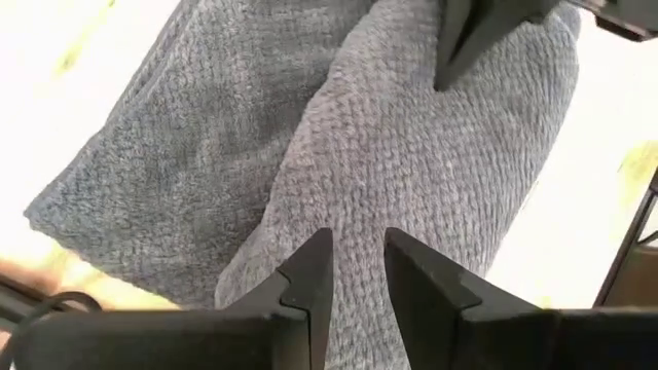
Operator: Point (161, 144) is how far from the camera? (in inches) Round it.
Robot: 9 inches.
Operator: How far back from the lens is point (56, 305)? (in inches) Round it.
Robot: 9 inches.
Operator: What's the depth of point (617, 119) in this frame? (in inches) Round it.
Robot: 15 inches.
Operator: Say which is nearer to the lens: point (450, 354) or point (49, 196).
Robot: Point (450, 354).
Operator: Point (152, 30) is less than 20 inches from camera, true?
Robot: Yes.
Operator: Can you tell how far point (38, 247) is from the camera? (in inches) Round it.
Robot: 9 inches.
